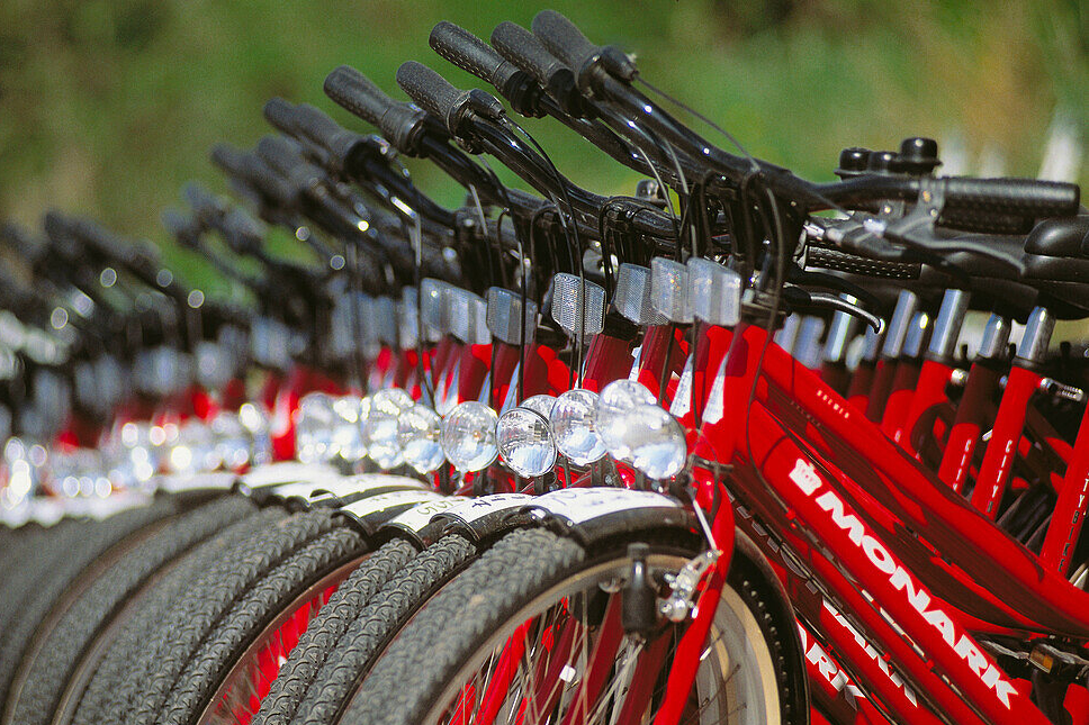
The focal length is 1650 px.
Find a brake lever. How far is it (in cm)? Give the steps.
Pixel: (830, 304)
Endpoints: (783, 291), (881, 319)
Size in pixels = √((881 - 783)² + (319 - 291)²) = 102 px
True size ≈ 9.5 cm
Distance from the camera = focal length × true size / size in pixels = 1650 × 9.5 / 102 = 153.7 cm
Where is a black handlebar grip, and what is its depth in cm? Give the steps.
Pixel: (1005, 201)
Endpoints: (943, 205), (1079, 199)
Size in pixels = √((1079 - 943)² + (205 - 199)²) = 136 px
True size ≈ 10.8 cm
Distance from the camera = focal length × true size / size in pixels = 1650 × 10.8 / 136 = 131.0 cm
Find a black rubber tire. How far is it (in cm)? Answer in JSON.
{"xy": [1, 659], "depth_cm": 183.5}
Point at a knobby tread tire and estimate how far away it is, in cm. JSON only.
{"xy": [78, 642], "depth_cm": 168.5}
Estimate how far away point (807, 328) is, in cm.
213.6
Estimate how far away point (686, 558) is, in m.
1.359
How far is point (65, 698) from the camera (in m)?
1.655
